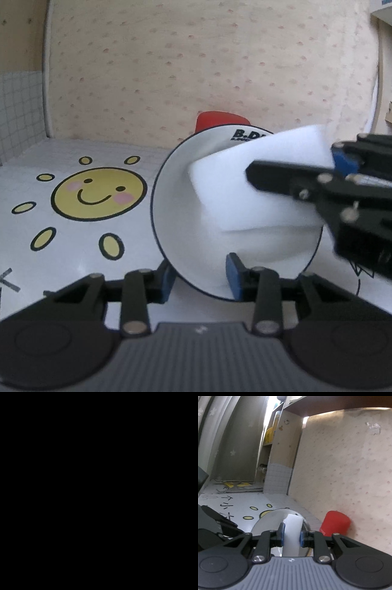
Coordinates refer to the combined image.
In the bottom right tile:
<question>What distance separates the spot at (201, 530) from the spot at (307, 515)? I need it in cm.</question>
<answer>I'd say 37.1 cm.</answer>
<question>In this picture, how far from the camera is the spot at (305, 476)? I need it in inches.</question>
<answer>Estimated at 19.2 in.</answer>
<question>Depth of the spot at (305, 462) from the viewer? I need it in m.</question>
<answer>Around 0.489 m.</answer>
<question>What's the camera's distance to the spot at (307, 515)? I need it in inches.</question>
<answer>Roughly 16.5 in.</answer>
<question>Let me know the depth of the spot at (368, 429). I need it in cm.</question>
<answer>Looks like 23.2 cm.</answer>
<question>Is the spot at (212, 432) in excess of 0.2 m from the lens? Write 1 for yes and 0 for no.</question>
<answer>1</answer>
